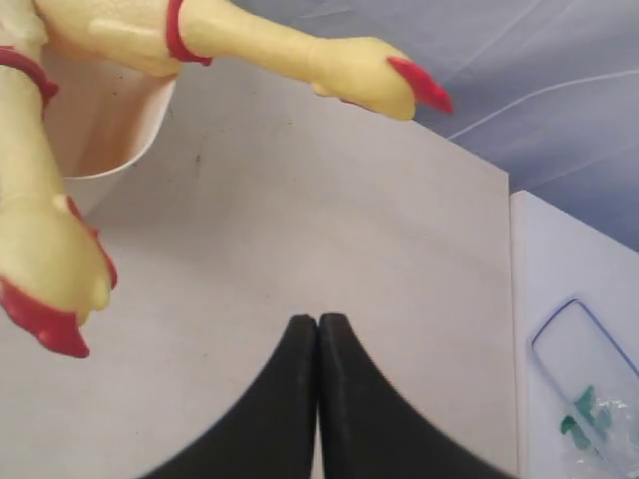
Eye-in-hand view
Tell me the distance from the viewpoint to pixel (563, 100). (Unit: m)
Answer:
It's 0.707 metres away.
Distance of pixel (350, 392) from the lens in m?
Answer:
Around 0.082 metres.
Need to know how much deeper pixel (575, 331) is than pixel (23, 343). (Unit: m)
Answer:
0.352 metres.
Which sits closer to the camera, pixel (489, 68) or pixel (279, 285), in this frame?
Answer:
Pixel (279, 285) is closer.
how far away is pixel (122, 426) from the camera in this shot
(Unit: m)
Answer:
It's roughly 0.371 metres from the lens.
